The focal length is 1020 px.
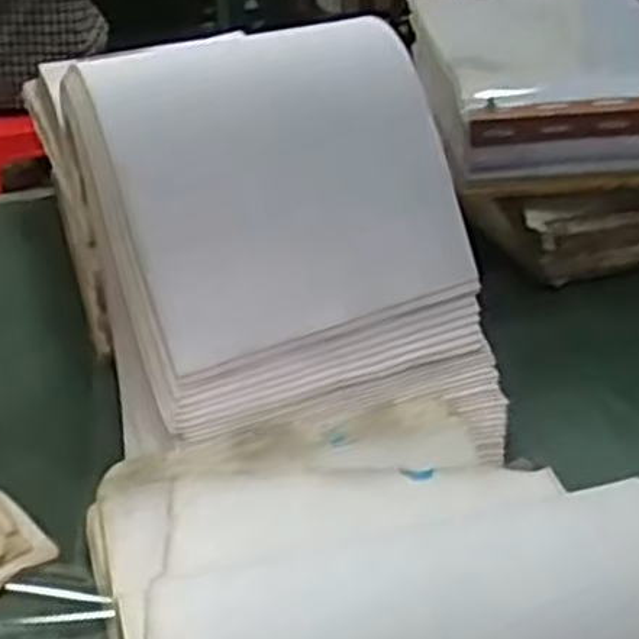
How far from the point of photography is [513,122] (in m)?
0.89

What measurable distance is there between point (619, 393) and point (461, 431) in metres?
0.16

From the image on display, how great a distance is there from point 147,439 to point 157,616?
29.7cm

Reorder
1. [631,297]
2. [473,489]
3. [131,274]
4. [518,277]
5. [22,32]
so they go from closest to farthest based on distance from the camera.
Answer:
[473,489] < [131,274] < [631,297] < [518,277] < [22,32]

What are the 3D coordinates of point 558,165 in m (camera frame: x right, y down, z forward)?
(0.212, -0.136, 0.906)

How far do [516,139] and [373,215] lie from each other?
20.6 cm

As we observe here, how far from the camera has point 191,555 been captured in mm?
623

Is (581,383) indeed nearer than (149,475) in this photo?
No

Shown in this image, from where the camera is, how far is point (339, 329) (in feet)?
2.49

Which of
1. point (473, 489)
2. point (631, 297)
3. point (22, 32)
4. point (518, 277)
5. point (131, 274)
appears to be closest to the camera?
point (473, 489)

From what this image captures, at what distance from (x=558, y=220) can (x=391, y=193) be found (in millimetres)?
223

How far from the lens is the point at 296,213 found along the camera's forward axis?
769 mm

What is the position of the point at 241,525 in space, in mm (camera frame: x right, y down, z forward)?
(-49, 127, 643)

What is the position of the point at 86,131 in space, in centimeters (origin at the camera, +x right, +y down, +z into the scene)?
(-16.8, -13.6, 72.5)

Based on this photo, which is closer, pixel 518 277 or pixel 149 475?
pixel 149 475

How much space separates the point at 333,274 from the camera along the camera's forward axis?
77.4cm

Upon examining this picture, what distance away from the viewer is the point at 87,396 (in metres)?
0.80

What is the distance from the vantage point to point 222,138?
0.77 meters

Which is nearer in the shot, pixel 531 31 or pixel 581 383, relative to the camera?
pixel 581 383

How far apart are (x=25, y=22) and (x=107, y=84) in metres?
1.52

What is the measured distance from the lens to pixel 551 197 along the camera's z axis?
0.93m

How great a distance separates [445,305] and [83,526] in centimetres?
30.7

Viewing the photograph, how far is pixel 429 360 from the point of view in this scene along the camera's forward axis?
76.9 cm
